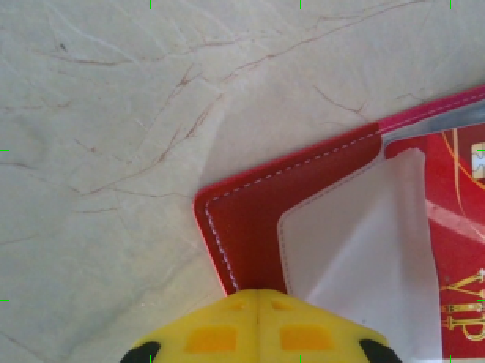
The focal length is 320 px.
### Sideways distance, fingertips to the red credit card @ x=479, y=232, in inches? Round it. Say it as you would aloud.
three inches to the right

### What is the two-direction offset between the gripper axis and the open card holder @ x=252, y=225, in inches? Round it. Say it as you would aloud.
zero inches to the left and one inch up

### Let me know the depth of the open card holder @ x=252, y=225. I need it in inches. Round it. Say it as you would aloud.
three inches

